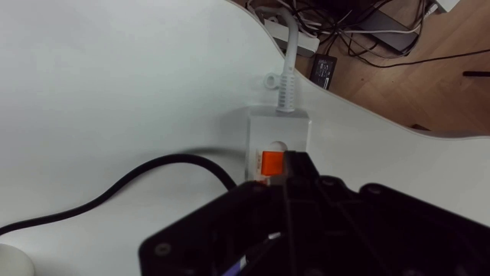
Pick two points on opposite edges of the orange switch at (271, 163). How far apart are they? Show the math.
True span ≈ 2.0 cm
Edge pixels: (271, 175), (272, 151)
Apparent span = √((272 − 271)² + (175 − 151)²) = 24 px
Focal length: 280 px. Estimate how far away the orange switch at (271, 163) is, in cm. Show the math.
Distance = focal length × true span ÷ apparent span = 280 × 2.0 ÷ 24 = 23.3 cm
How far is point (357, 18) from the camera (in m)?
0.91
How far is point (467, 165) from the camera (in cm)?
27.2
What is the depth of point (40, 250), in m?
0.30
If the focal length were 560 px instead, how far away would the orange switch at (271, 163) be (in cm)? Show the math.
Distance = focal length × true span ÷ apparent span = 560 × 2.0 ÷ 24 = 46.7 cm
